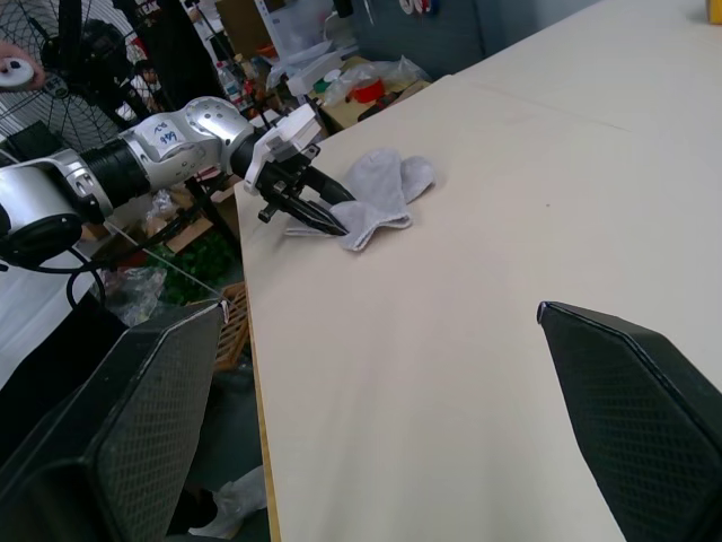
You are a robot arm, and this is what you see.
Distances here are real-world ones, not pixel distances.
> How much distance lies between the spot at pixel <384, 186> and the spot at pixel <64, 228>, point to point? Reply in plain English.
Estimated: 28.0 cm.
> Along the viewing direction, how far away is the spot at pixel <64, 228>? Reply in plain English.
34.2 cm, roughly.
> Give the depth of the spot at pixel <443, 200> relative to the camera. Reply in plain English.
About 42.1 cm from the camera.
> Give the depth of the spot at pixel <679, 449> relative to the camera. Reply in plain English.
6.0 cm or so.
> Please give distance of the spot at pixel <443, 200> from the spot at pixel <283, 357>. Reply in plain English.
Estimated: 20.7 cm.
